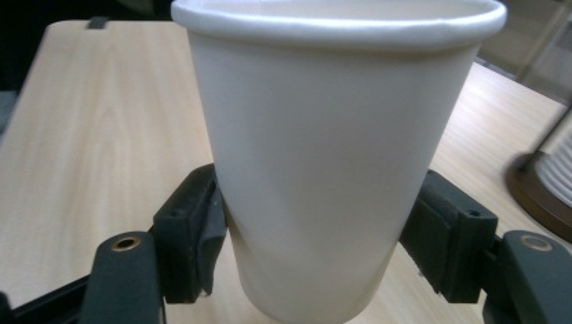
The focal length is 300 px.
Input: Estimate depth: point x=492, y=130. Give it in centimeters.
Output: It's about 31.3 cm away.
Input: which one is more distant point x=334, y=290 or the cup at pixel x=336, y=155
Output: Point x=334, y=290 sits farther back.
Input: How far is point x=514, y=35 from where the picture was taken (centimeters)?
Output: I'd estimate 143.7 cm.
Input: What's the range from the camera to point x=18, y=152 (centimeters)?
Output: Looks like 20.0 cm.
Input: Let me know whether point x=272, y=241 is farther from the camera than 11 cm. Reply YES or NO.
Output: NO.
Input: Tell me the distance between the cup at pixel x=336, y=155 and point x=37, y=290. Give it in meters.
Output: Best guess: 0.158 m.
